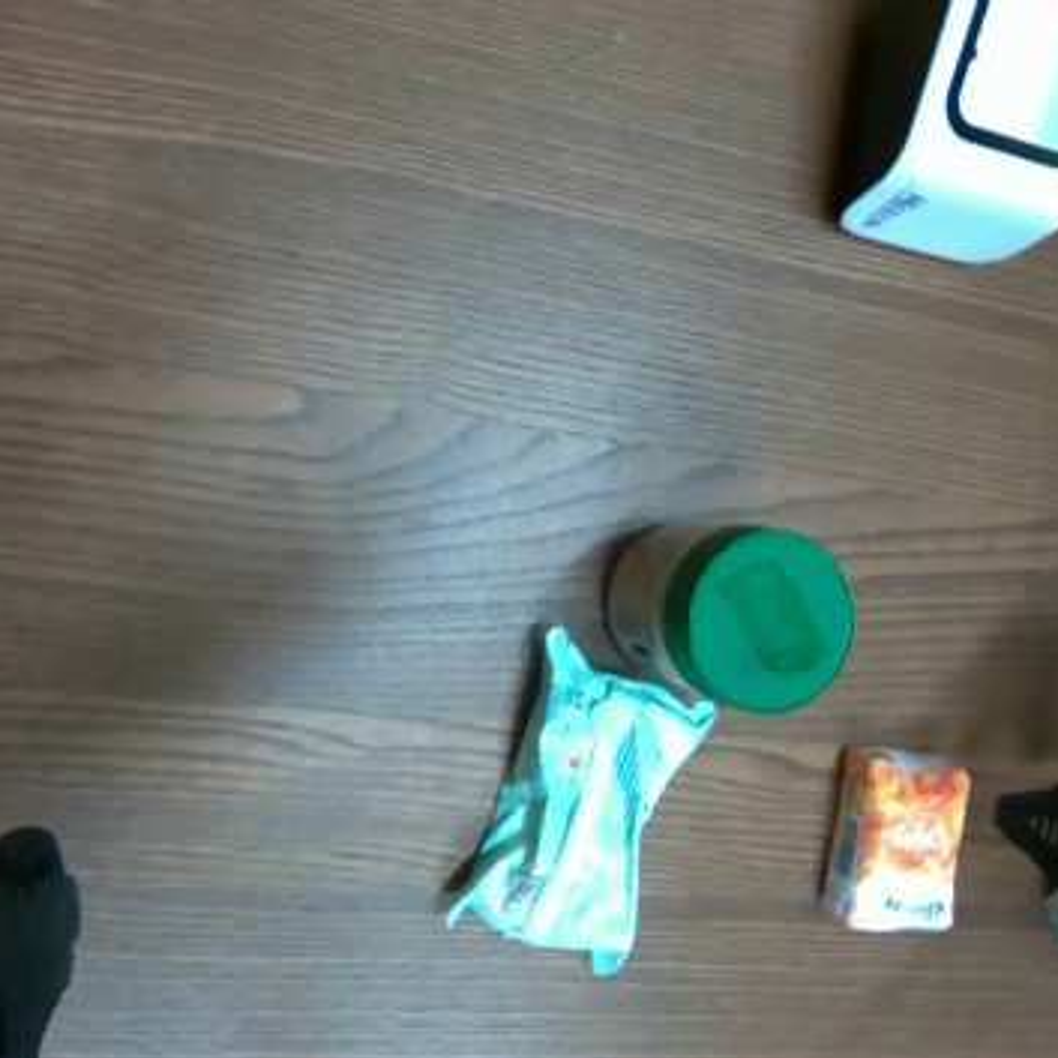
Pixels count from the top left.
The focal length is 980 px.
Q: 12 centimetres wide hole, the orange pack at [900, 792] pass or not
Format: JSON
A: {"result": true}
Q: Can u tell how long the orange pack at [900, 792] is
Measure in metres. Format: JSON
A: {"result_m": 0.08}
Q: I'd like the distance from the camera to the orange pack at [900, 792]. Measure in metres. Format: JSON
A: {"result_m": 0.42}
